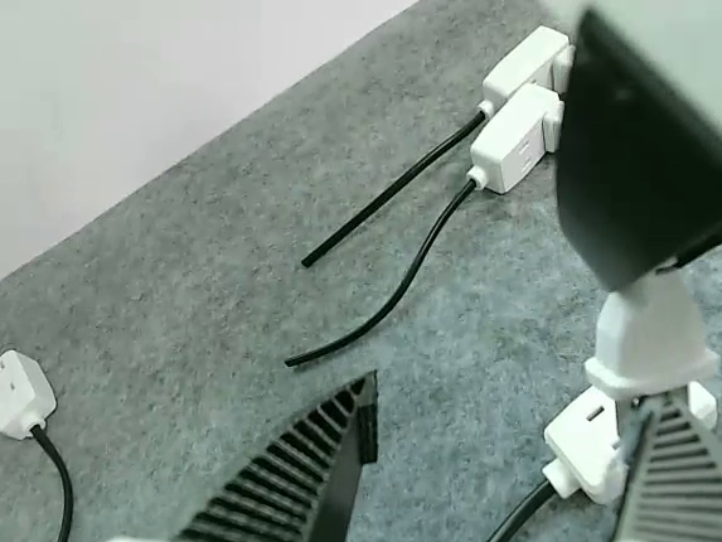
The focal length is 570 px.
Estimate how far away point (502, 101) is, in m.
0.283
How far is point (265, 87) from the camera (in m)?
0.414
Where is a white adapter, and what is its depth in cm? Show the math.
Pixel: (27, 393)
Opposite edges: (28, 357), (28, 436)
Size in pixels = 436 - 357 = 79 px
Physical size ~ 4.5 cm
Depth = focal length * physical size / size in pixels = 570 * 4.5 / 79 = 32.5 cm
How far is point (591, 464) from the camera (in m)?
0.171
